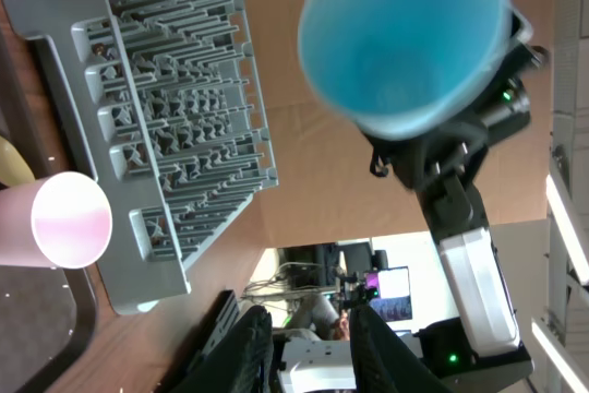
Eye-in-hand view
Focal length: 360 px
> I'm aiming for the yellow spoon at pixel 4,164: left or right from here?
left
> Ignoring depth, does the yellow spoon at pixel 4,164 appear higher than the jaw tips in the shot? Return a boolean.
True
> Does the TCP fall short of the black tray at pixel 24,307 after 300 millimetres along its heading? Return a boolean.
False
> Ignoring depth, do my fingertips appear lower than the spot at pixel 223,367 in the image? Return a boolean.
False
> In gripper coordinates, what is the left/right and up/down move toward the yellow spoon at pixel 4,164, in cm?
left by 26.1 / down by 3.6
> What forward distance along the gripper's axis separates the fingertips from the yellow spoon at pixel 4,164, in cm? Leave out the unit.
21.3
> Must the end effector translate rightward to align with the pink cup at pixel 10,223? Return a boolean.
False
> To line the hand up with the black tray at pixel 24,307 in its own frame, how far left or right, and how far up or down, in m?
left by 0.252 / down by 0.154
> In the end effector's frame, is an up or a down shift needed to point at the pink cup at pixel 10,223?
down
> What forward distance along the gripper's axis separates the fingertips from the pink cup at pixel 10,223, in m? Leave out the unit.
0.144
